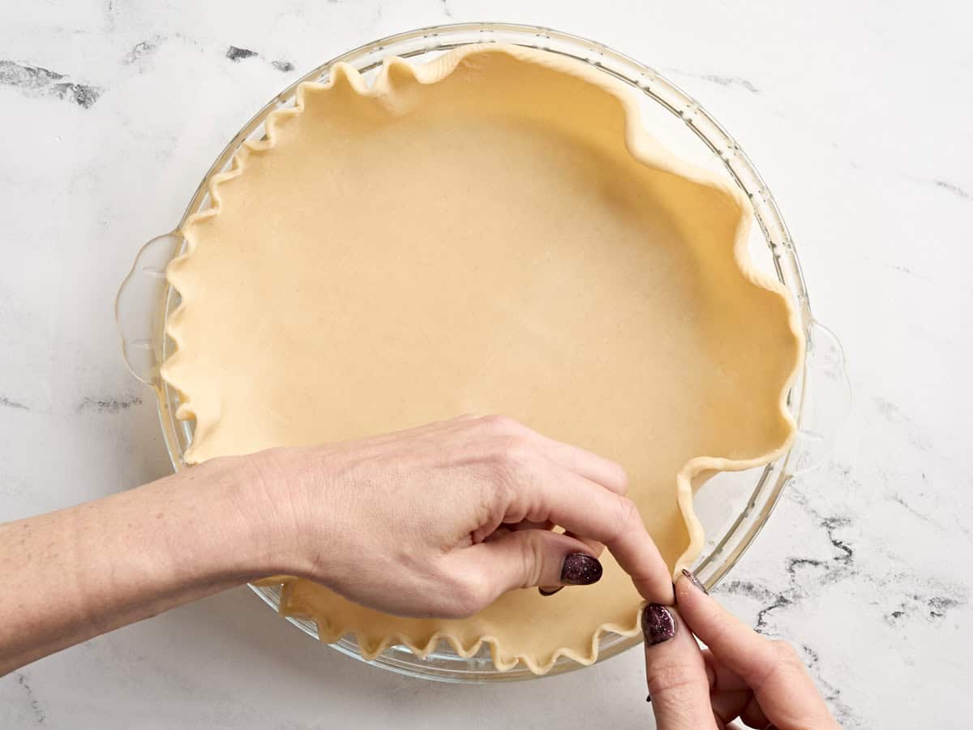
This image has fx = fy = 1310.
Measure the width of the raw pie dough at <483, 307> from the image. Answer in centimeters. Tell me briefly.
Around 24.3 cm, I'd say.
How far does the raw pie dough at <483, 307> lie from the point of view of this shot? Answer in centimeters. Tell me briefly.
Depth: 51.0 cm.
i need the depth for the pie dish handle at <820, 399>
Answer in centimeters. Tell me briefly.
52.8 cm, roughly.
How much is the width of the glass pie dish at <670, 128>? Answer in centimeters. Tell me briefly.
Around 28.7 cm across.
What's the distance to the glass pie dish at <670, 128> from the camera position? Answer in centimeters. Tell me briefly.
That's 53.1 cm.
